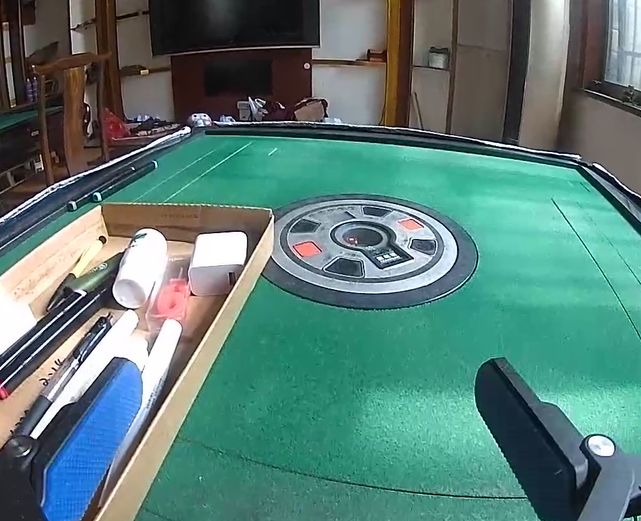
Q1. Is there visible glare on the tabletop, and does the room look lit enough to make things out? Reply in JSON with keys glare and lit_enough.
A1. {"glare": true, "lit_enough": true}

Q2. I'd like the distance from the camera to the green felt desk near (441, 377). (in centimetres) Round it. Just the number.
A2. 24

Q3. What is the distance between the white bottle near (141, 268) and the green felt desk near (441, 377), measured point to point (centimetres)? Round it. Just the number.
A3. 23

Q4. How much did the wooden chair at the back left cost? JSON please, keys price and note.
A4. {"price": null, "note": "can't tell the price from a photo"}

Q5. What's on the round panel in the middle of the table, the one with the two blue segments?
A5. Those two coloured segments are orange-red, not blue, and the panel also has dark segments and a round centre.

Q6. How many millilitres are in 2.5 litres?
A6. 2.5 litres is 2500 millilitres.

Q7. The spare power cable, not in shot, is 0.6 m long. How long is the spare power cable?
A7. 0.6 m

